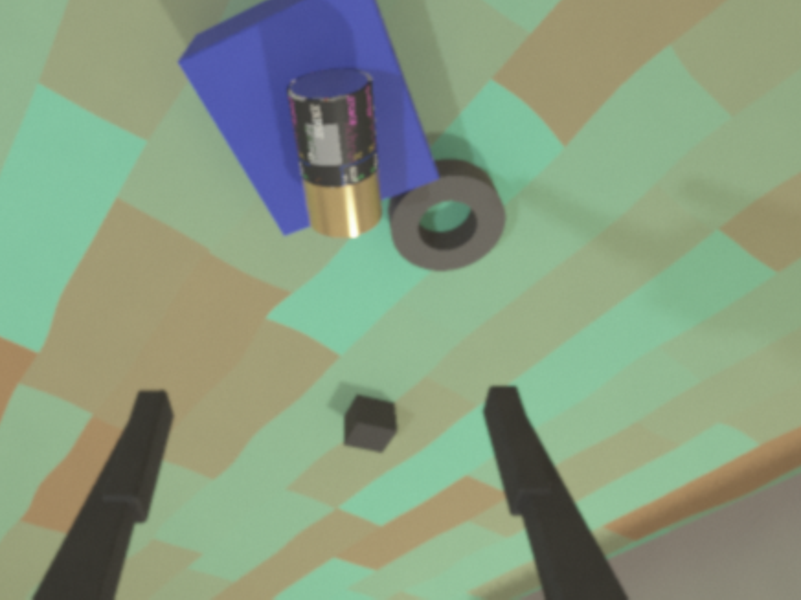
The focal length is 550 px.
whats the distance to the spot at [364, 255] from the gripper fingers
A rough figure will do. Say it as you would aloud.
twenty-two centimetres
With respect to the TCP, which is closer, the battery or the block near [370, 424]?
the battery
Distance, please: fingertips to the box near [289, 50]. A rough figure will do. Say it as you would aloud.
sixteen centimetres
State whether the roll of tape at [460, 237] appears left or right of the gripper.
right
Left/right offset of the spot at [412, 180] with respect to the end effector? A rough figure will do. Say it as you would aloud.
right four centimetres
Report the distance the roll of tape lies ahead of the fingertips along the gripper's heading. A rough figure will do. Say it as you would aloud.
eighteen centimetres
